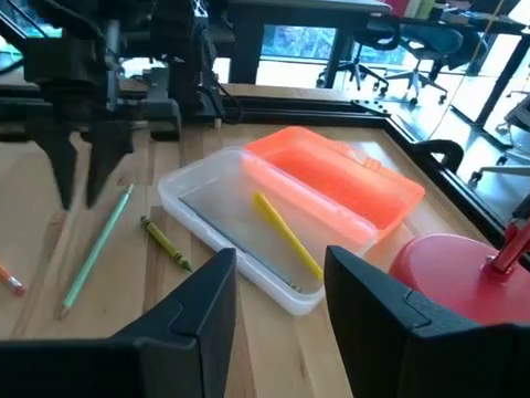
<question>alignment move for the green pencil at (75, 289), in metres? Number only. Use signs: + is left and down.</question>
<answer>(0.162, 0.128)</answer>
<question>From where this photo was taken, how far away is the green pencil at (75, 289), in metres? Number only.</question>
<answer>0.314</answer>
<question>How far does the hand have to reach forward to get level with the yellow pencil at (266, 209), in metres? Number only.</question>
<answer>0.297</answer>
